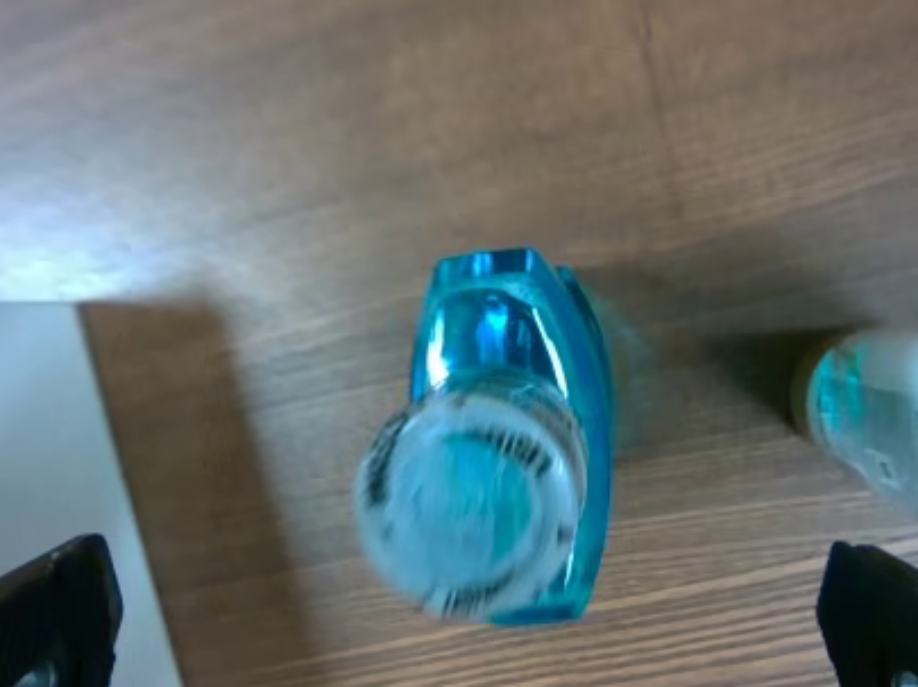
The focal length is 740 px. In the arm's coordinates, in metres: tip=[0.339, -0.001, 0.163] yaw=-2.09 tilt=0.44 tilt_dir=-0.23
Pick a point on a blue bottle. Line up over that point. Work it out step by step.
Blue bottle: at (495, 443)
Going straight down, the gripper lands at: (493, 553)
Error right in the picture: about 0.000 m
Error up in the picture: about 0.015 m
Picture right, in the arm's axes = (cos(yaw), sin(yaw)) = (cos(-2.09), sin(-2.09)) = (-0.496, -0.868)
Picture up, in the arm's axes = (-sin(yaw), cos(yaw)) = (0.868, -0.496)
Move = error right * picture right + error up * picture up = 0.000 * (-0.496, -0.868) + 0.015 * (0.868, -0.496) = (0.013, -0.007) m
Goal = tip + move = (0.339, -0.001) + (0.013, -0.007) = (0.352, -0.008) m
Length of the move = sqrt(0.013^2 + (-0.007)^2) = 0.015 m
Lined up to begin with (within 0.02 m)? 0.015 < 0.02, so yes
